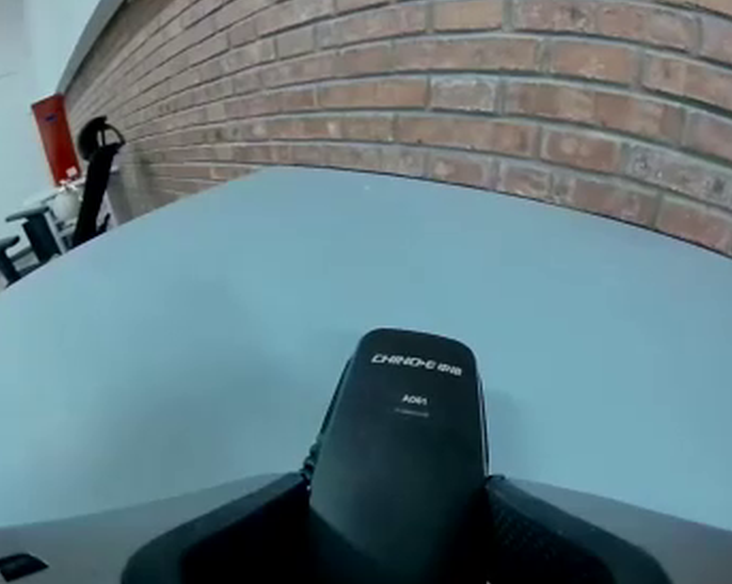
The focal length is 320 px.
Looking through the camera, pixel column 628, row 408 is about 155 millimetres away.
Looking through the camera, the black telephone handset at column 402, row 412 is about 101 millimetres away.
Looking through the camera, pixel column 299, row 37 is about 555 millimetres away.
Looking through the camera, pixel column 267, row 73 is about 649 millimetres away.
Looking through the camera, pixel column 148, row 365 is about 228 millimetres away.
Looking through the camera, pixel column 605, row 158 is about 350 millimetres away.
